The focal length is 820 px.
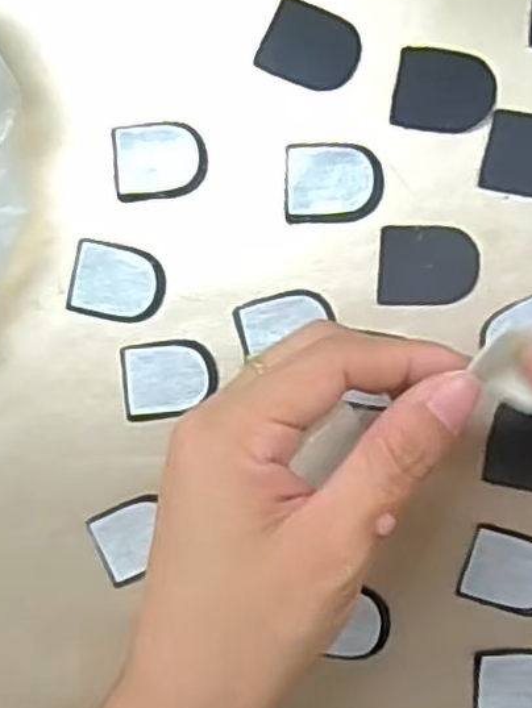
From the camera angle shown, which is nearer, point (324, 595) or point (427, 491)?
point (324, 595)

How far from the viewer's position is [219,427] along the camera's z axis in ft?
0.682

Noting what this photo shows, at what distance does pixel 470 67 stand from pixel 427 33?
19 millimetres

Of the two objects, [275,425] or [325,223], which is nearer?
[275,425]

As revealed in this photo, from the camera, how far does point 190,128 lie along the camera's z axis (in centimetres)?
29.4

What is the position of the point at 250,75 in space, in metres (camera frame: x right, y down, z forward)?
(-0.005, -0.099, 0.292)

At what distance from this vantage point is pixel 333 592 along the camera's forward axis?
7.96 inches

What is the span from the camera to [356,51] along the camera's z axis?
287 mm

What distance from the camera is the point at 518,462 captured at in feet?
0.935

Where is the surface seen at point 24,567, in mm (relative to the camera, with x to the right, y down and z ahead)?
(-90, 80, 308)

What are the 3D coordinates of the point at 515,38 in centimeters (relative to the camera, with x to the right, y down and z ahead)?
(8.6, -10.9, 28.2)

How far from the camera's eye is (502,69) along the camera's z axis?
0.926ft

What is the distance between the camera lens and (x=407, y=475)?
20.6 centimetres

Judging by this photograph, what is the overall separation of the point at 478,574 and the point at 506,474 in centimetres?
3.6

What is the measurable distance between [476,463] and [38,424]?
15.9cm

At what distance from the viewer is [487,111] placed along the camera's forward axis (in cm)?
28.3

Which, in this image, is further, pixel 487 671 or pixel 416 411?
pixel 487 671

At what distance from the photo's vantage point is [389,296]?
288 mm

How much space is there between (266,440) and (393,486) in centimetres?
3.3

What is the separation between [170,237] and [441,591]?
0.519ft

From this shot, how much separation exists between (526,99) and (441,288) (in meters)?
0.071
